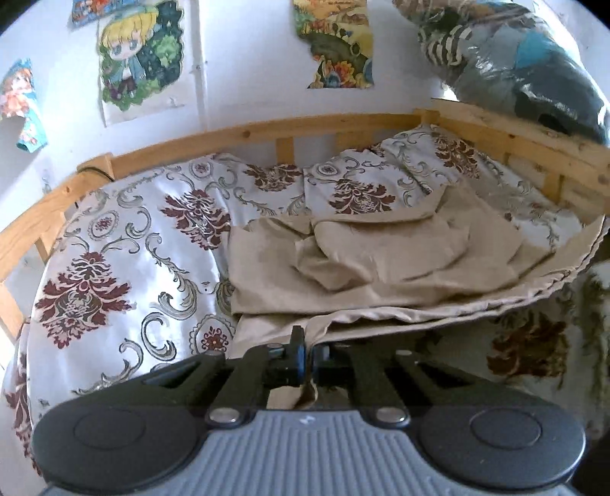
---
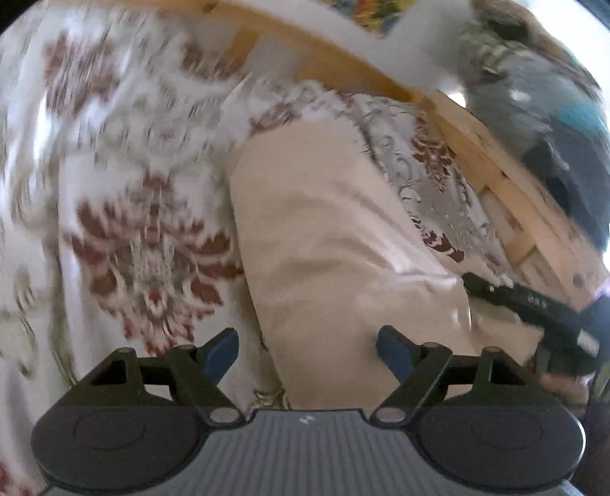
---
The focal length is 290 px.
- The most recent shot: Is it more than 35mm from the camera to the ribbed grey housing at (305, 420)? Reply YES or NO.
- YES
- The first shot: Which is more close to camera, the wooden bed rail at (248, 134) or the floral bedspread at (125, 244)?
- the floral bedspread
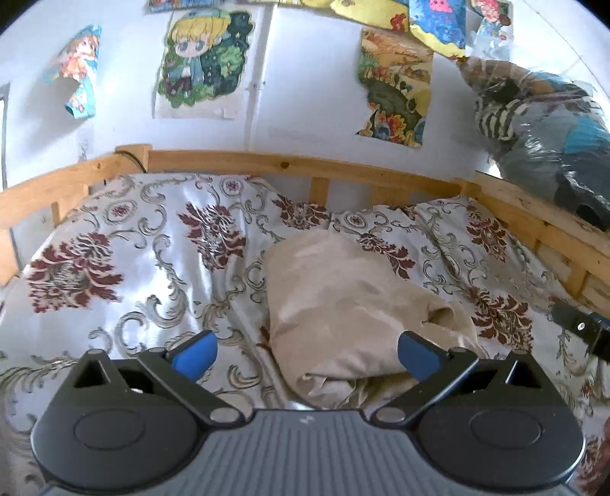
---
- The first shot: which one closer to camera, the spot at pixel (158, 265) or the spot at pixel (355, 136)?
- the spot at pixel (158, 265)
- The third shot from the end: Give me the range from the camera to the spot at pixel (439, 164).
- 671mm
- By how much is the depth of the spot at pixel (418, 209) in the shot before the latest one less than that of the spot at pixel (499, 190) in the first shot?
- 134mm
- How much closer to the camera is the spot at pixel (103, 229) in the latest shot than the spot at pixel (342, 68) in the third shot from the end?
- 358mm
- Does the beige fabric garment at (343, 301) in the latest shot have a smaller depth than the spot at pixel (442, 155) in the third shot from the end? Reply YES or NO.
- YES
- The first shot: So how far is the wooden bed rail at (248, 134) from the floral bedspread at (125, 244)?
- 466mm
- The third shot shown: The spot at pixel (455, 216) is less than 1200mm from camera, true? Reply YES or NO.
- YES
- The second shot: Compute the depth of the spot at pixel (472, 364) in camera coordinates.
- 80mm
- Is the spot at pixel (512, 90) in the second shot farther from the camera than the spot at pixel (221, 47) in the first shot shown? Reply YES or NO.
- NO
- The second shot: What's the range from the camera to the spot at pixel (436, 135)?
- 613mm
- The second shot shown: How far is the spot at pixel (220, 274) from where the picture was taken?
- 240mm
